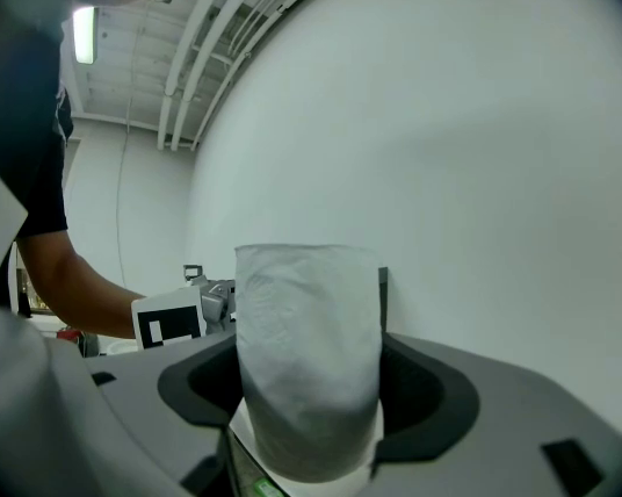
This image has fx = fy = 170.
Estimate depth: the surface at <266, 238>. In millimetres, please.
Answer:
approximately 476 millimeters
Estimate how far from the lens the surface at <409, 324> is. In millimetres, please.
Answer:
approximately 208 millimeters
Could you check which is nearer to the camera, the surface at <214, 95> or the surface at <400, 168>?
Answer:
the surface at <400, 168>
Distance to the surface at <204, 164> exceeds distance to the surface at <384, 302> by how much in millimetres?
Answer:
approximately 1045 millimeters
Estimate depth: the surface at <312, 142>. In millimetres, please.
Answer:
approximately 363 millimeters
What is the distance between the surface at <384, 302> and the surface at <409, 324>, measured point to point in millimetres?
Answer:
approximately 45 millimeters
Judging from the image, how far is the surface at <214, 95> from the surface at <312, 142> in millimetres?
Answer:
approximately 1974 millimeters
Estimate the real-world distance between the surface at <400, 168> and the surface at <266, 238>. In millimetres, please.
Answer:
approximately 368 millimeters
